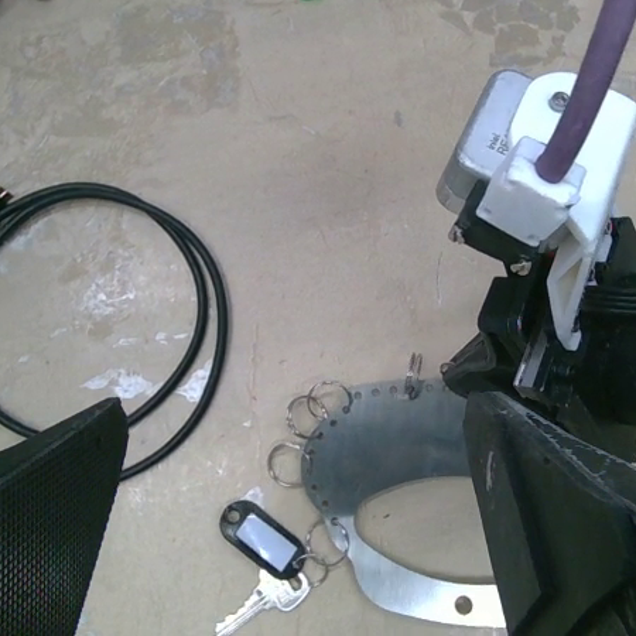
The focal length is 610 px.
How long is the dark-tagged key? Spell it out.
five centimetres
Please check if the dark-tagged key's width goes beyond 0.9 centimetres.
yes
